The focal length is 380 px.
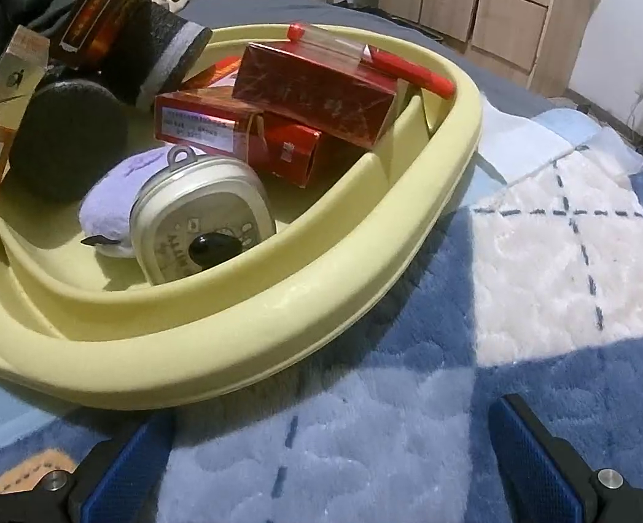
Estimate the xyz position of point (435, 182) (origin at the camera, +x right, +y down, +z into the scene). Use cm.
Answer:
(3.5, -2.5, 11.5)

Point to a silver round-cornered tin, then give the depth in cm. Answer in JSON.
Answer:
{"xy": [205, 226], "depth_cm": 11.1}

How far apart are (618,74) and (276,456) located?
2.540 meters

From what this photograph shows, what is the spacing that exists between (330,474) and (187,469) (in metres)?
0.050

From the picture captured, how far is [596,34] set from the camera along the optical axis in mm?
1530

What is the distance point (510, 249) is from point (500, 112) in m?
0.135

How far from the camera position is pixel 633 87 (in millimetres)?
1492

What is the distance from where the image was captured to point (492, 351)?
0.138 meters

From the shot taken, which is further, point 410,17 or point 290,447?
point 410,17

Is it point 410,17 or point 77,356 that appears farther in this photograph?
point 410,17

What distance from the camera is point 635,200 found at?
7.42 inches

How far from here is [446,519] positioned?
0.331ft

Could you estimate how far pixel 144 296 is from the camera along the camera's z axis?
10.2cm

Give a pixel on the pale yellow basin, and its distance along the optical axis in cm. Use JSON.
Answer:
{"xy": [229, 338], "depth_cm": 8.2}

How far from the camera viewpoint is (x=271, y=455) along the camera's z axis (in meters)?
0.118

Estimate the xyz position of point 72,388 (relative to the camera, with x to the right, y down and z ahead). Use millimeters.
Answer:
(-65, 31, 80)

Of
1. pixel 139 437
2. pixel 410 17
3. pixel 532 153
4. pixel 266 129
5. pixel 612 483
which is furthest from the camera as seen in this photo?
pixel 410 17

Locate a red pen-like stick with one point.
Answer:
[408, 66]

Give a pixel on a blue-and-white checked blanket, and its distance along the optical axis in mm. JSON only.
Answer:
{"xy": [604, 312], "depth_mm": 144}

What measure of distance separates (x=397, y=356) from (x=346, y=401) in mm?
26

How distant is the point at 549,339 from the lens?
139 millimetres
